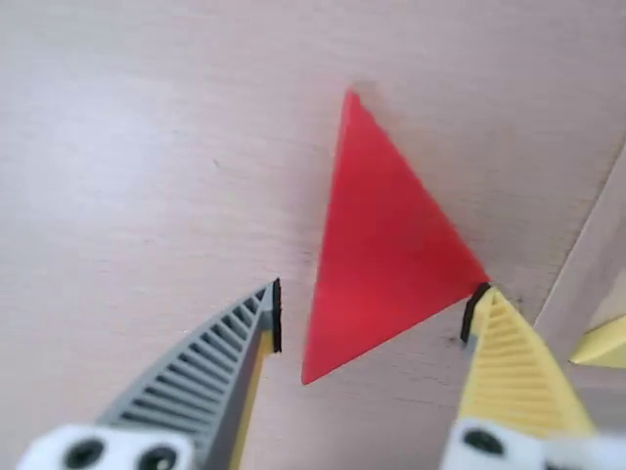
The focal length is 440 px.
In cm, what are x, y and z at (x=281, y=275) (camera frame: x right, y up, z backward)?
(-0.6, -1.4, -13.4)

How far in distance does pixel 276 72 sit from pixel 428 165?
0.046m

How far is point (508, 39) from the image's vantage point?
0.102 meters

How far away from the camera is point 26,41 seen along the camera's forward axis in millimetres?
109

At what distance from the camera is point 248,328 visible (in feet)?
0.351

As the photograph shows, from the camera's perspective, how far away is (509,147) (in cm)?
11.4

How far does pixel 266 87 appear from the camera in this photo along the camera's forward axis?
0.358ft

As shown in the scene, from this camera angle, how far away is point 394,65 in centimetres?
10.6

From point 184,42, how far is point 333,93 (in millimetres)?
37

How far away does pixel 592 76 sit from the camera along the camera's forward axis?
0.105 metres

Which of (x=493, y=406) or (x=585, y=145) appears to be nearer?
(x=493, y=406)

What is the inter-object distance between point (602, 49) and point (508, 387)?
7.9 cm

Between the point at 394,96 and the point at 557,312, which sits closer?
the point at 394,96

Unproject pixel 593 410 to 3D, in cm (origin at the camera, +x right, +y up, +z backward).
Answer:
(10.7, -6.7, -16.3)

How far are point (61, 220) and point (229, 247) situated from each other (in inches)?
1.88

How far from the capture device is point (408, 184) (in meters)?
0.117

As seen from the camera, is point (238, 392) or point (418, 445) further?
point (418, 445)
